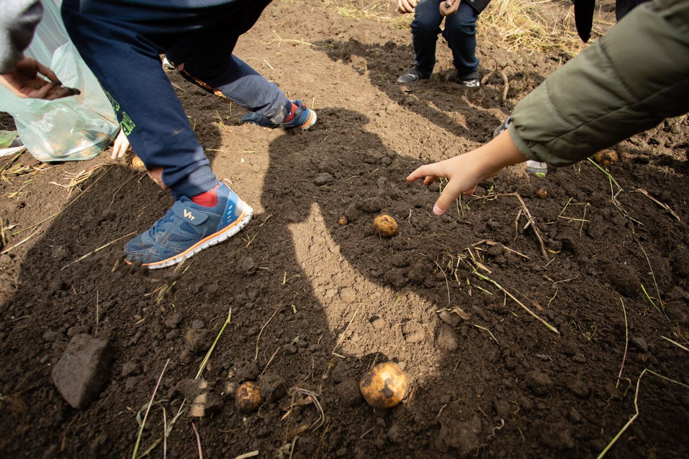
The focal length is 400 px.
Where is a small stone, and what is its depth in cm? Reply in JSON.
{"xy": [82, 370], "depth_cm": 51.5}
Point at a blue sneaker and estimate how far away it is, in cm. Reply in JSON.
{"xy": [189, 230], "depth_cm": 65.0}
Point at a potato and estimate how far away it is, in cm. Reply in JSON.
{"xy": [383, 385], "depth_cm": 47.4}
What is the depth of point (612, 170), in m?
0.810
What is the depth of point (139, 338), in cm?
57.6
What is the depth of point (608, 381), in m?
0.490
